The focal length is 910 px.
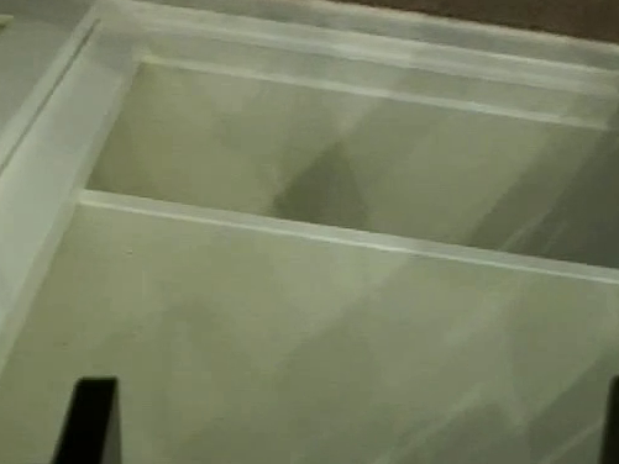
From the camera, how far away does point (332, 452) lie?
727 millimetres

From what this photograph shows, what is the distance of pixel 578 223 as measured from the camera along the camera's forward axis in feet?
3.104

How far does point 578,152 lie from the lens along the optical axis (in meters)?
0.907

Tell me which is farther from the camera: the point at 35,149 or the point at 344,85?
the point at 344,85

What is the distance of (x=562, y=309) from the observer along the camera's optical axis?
66.6cm

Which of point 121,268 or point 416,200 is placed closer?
point 121,268

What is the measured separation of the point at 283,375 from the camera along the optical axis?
0.686 m

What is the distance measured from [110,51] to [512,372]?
1.329ft

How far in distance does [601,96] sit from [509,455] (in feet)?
1.115

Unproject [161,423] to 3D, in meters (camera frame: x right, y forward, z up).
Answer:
(-0.118, 0.707, -0.153)

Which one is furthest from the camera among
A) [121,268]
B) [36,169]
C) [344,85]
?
[344,85]

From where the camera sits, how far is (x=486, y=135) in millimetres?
900

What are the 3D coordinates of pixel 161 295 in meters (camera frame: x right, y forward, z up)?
(-0.108, 0.647, -0.046)

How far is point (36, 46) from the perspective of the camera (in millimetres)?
697

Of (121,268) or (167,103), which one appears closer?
(121,268)

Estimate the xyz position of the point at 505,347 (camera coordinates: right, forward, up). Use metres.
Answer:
(0.142, 0.681, -0.085)

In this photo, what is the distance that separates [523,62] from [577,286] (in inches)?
11.95

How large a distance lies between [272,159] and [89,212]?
33.0cm

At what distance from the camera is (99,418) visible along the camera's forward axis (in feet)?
0.445

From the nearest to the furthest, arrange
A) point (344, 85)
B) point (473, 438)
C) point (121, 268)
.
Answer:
point (121, 268) < point (473, 438) < point (344, 85)

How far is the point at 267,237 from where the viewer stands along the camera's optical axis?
627 mm

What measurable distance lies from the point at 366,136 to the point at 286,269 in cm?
29.5

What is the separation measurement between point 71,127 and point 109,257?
0.094 metres
